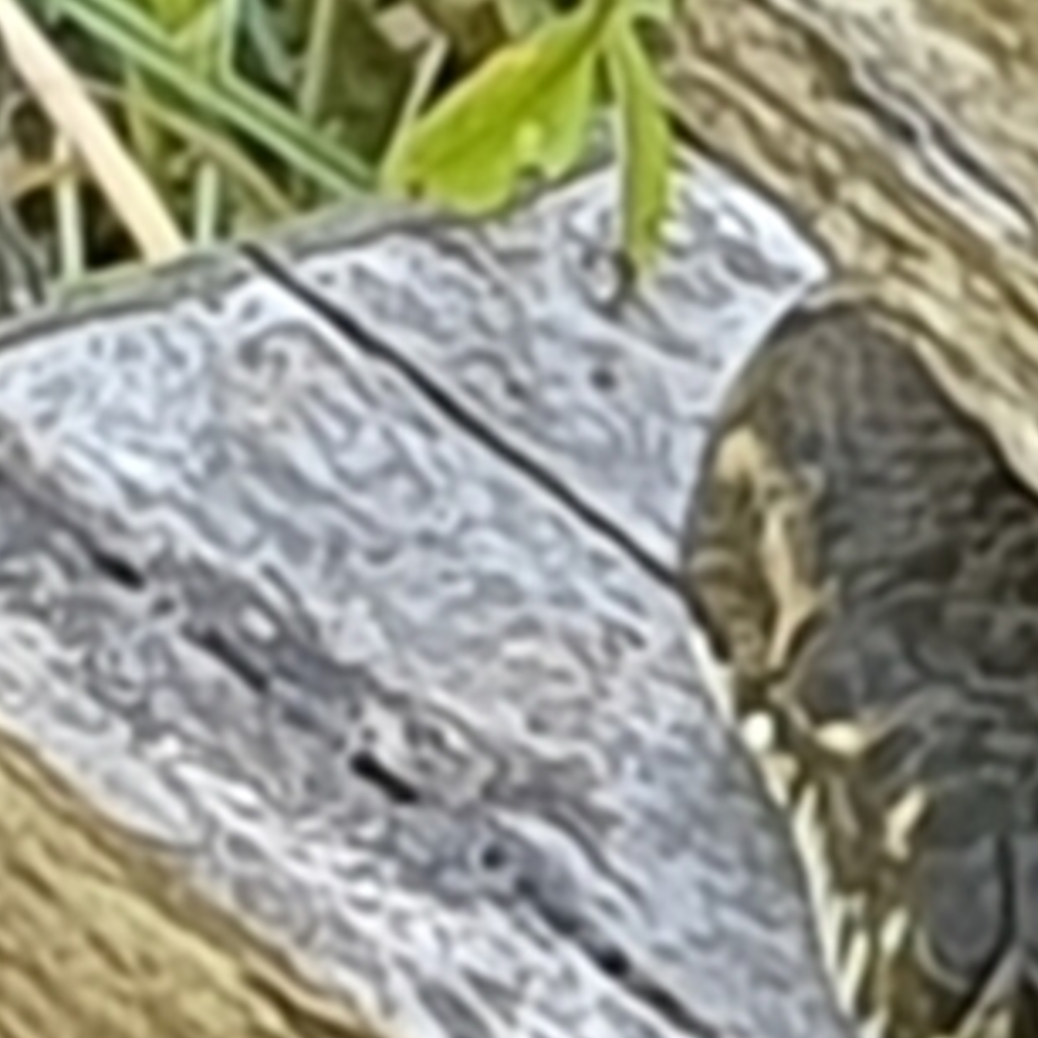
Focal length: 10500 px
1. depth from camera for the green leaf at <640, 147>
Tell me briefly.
The depth is 26.7 inches.
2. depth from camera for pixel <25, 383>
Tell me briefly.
The depth is 30.2 inches.
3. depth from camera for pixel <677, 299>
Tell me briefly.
The depth is 31.0 inches.
